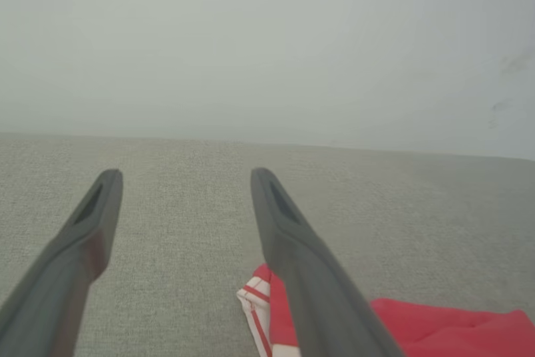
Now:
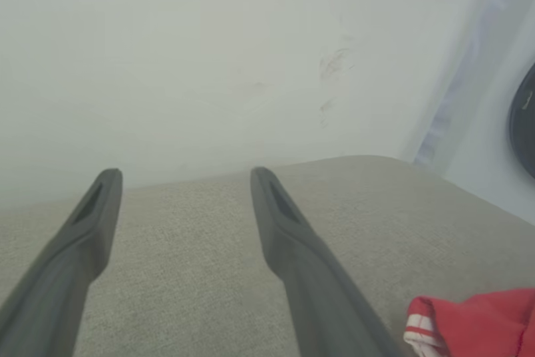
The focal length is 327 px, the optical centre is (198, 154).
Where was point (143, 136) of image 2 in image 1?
[311, 105]
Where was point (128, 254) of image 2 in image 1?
[315, 182]
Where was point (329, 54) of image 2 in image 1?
[520, 48]
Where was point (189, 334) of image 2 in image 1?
[364, 236]
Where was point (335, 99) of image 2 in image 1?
[516, 97]
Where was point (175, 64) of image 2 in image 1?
[355, 44]
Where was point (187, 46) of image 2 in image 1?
[370, 29]
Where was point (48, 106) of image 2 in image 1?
[245, 70]
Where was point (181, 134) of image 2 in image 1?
[345, 108]
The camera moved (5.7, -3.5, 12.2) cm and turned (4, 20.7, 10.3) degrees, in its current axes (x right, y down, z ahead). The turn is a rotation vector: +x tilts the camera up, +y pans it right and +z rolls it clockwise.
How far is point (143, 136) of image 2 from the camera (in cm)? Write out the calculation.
In image 1: (311, 105)
Lens distortion: small
Corrected for the turn = (311, 105) rotated by (-4, -20.7, -10.3) degrees = (181, 122)
Shift in x = 181 - 143 = 38 px
Pixels from centre = 181 - 198 = -17 px
Depth = (focal length · move right - pixels from centre · move ahead) / shift = (327 · 5.7 - (-17) · 12.2) / 38 = (1863.9 - (-207.4)) / 38 = 2071.3 / 38 = 54.5 cm
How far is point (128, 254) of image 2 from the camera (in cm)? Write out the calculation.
In image 1: (315, 182)
Lens distortion: small
Corrected for the turn = (315, 182) rotated by (-4, -20.7, -10.3) degrees = (198, 193)
Shift in x = 198 - 128 = 70 px
Pixels from centre = 198 - 198 = 0 px
Depth = (focal length · move right - pixels from centre · move ahead) / shift = (327 · 5.7 - 0 · 12.2) / 70 = (1863.9 - 0) / 70 = 1863.9 / 70 = 26.6 cm
